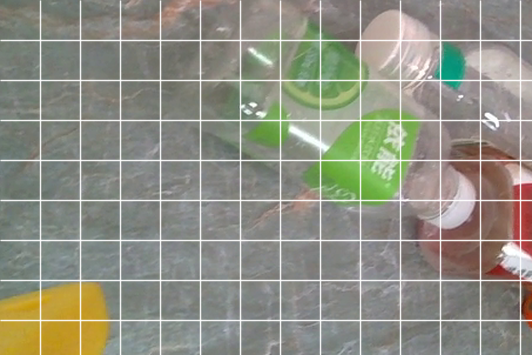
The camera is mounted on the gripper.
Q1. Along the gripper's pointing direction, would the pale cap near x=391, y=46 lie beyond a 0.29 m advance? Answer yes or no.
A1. no

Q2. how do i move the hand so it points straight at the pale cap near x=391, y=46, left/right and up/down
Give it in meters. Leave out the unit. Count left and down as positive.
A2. -0.03, -0.01

